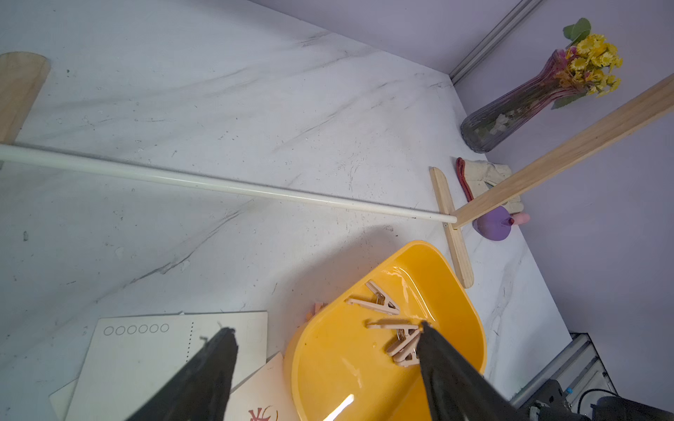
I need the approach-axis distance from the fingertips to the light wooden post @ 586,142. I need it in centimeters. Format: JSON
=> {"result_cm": 22.2}
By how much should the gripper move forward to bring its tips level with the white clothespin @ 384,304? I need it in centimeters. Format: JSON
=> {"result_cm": 15.9}
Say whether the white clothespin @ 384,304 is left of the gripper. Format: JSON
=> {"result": false}
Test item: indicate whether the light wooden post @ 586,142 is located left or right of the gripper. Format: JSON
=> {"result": "right"}
